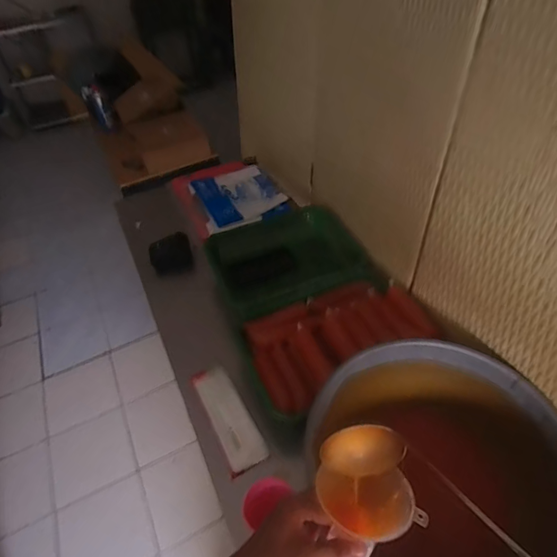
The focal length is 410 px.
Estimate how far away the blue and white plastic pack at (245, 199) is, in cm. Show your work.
Endpoints: (206, 224), (289, 199)
Real size ≈ 26.8 cm
Size in the image = √((289 - 206)² + (224 - 199)²) = 87 px
Depth = focal length · real size / size in the image = 410 · 26.8 / 87 = 126.3 cm
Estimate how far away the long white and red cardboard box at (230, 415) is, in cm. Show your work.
Endpoints: (209, 369), (252, 466)
Real size ≈ 20.4 cm
Size in the image = √((252 - 209)² + (466 - 369)²) = 106 px
Depth = focal length · real size / size in the image = 410 · 20.4 / 106 = 78.9 cm
